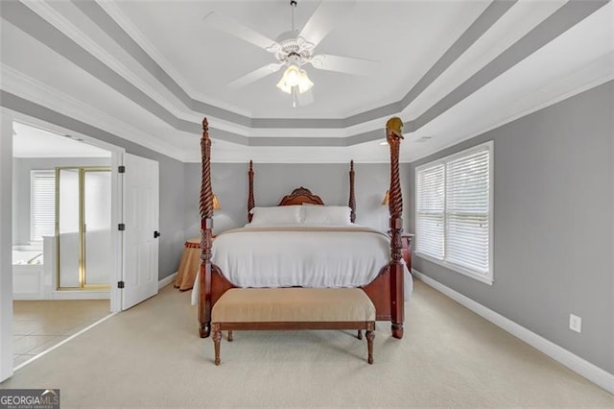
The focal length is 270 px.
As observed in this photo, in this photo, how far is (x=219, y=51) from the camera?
268cm

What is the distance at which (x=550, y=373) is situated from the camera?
81.0 inches

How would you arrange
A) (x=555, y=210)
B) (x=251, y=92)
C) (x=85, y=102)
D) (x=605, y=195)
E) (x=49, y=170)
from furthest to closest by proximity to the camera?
(x=49, y=170) > (x=251, y=92) > (x=85, y=102) > (x=555, y=210) > (x=605, y=195)

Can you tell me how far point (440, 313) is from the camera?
321cm

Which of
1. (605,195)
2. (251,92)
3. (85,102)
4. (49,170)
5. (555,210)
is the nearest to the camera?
(605,195)

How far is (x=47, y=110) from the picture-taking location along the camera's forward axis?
2.43 m

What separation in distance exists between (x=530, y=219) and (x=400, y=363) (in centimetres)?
182

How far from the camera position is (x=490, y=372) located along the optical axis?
207cm

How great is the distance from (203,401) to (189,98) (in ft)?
11.5

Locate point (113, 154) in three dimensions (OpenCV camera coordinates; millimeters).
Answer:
(-2428, -633, 3332)

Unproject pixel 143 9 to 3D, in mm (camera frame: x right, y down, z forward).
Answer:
(-1292, -1542, 2096)

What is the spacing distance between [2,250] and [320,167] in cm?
421

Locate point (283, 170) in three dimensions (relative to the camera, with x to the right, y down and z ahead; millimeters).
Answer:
(-453, -656, 5113)

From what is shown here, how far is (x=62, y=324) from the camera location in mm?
3002

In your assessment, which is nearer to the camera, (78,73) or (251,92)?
(78,73)

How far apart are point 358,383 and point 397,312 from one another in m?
0.86

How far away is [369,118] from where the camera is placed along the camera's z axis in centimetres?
424

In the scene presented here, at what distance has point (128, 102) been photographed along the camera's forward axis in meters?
2.69

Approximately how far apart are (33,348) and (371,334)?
309cm

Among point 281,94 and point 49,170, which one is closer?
point 281,94

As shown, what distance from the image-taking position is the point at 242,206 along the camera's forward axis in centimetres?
511

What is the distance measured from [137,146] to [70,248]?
1.98 m

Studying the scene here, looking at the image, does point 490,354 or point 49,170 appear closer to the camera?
point 490,354
